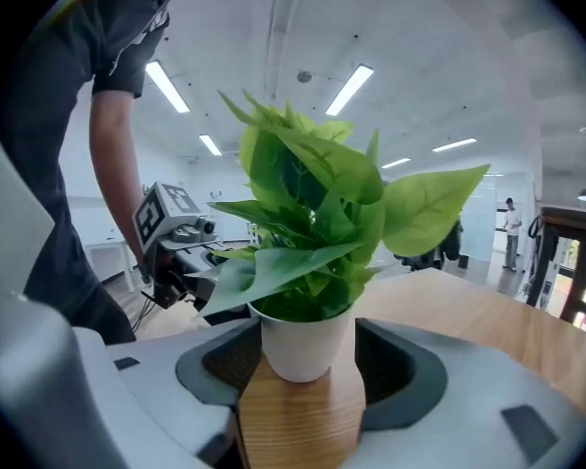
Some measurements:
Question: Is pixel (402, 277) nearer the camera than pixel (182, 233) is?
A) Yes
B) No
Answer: B)

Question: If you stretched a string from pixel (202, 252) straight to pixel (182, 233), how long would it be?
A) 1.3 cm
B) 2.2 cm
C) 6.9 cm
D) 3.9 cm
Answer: D)

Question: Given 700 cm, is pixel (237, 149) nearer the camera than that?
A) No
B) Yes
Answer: B)

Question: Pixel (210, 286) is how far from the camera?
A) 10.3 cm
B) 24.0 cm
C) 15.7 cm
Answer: C)

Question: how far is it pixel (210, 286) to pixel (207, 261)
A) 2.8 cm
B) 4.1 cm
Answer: B)

